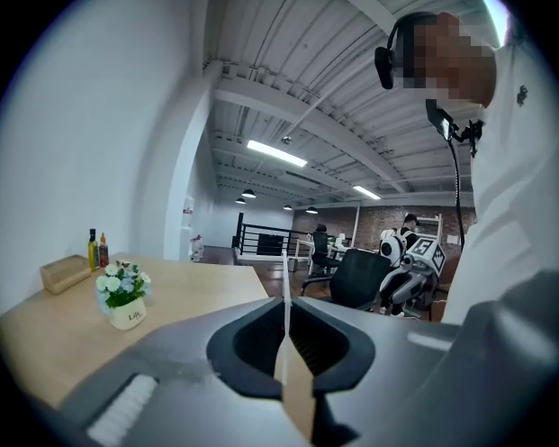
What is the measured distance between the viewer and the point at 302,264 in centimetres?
384.5

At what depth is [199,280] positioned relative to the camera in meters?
0.602

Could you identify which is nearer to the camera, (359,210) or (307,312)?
(307,312)

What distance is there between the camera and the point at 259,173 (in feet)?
15.417

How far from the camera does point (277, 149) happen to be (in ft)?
7.239

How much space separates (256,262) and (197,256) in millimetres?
1462

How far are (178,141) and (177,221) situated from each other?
804mm

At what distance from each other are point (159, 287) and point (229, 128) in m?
3.108

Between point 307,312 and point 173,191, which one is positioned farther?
point 173,191

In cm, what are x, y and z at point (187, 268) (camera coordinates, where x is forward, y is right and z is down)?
(71.1, -55.5, 26.7)

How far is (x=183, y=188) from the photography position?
1291 millimetres

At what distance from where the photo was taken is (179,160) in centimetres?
102.9

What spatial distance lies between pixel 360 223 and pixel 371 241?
0.767 metres

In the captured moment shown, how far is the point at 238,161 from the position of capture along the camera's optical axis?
410.1cm

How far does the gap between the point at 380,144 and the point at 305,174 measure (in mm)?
2085

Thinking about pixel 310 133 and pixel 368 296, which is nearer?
pixel 368 296

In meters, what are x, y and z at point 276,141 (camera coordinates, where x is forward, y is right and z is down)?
(2.741, -0.063, -1.792)

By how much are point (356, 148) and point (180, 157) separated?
2.565 metres

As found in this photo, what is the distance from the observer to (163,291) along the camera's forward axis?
0.423m

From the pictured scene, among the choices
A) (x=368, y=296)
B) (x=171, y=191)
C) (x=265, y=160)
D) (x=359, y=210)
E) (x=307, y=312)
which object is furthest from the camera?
(x=359, y=210)

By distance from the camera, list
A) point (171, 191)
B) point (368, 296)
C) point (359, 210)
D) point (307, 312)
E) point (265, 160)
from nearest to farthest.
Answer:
point (307, 312) < point (368, 296) < point (171, 191) < point (265, 160) < point (359, 210)

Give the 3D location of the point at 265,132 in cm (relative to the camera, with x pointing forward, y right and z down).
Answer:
(250.3, -30.0, -188.4)

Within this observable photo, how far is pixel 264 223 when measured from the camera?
4801mm
